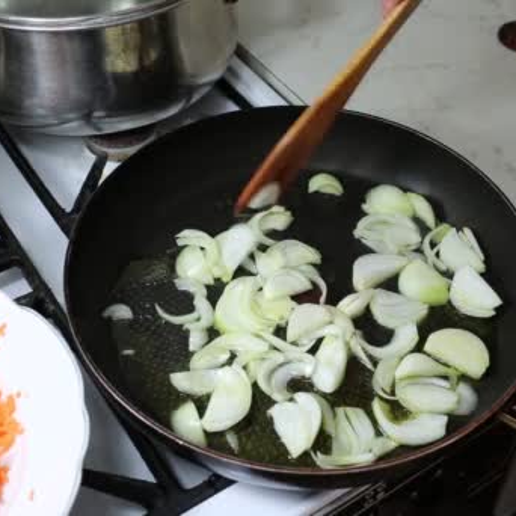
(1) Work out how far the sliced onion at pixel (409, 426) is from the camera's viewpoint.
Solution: ~0.798 m
